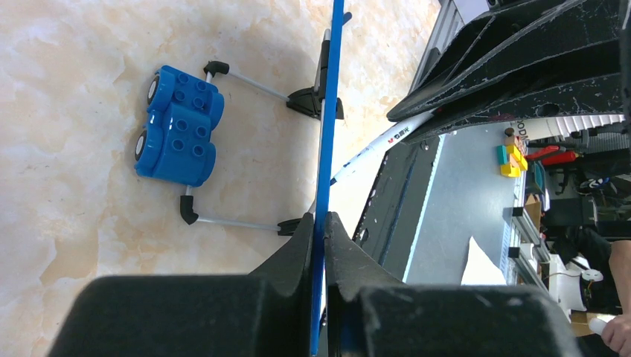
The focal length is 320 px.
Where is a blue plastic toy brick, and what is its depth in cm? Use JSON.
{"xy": [176, 152], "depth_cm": 24.0}
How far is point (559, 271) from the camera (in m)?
1.065
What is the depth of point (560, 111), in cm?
15.5
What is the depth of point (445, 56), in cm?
20.1
